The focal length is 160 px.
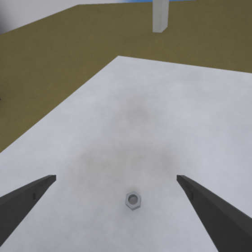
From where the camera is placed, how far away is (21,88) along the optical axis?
1750 mm

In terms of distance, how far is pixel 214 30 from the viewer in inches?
86.06

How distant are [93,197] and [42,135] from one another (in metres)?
0.147

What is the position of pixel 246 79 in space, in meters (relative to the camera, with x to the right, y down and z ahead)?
(0.228, -0.087, 0.298)

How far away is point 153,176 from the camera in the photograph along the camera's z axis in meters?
0.192

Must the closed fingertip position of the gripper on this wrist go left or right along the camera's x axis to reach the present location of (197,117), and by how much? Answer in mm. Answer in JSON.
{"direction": "right", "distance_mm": 122}

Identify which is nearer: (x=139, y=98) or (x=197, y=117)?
(x=197, y=117)

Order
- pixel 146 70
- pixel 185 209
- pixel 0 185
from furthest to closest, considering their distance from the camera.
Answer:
pixel 146 70 → pixel 0 185 → pixel 185 209

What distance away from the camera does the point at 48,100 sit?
4.987ft

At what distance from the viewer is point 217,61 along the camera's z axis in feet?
5.293

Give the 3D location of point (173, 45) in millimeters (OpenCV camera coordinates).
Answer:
(613, -1028, 2008)

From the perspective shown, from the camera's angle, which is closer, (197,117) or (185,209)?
(185,209)

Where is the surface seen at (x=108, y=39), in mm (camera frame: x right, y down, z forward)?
(-281, -1377, 2480)

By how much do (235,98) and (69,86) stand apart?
1.618 m

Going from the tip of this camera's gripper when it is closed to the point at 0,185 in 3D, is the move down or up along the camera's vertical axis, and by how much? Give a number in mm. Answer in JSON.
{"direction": "down", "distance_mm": 38}

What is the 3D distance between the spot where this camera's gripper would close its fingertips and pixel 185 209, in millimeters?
90

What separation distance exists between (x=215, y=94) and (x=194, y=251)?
0.240m

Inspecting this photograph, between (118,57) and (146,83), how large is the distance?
0.152m

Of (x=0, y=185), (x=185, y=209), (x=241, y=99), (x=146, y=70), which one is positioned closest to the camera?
(x=185, y=209)

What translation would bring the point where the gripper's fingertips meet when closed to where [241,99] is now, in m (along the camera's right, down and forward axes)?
(0.201, -0.087, 0.134)

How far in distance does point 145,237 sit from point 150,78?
0.934 ft

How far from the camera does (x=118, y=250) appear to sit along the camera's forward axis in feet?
0.485

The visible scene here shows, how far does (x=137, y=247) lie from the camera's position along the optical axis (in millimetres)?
148

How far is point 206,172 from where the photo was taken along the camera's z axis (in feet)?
0.616

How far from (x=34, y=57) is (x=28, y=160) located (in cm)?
264.3

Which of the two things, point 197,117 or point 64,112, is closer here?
point 197,117

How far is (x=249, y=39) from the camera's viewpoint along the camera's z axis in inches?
73.84
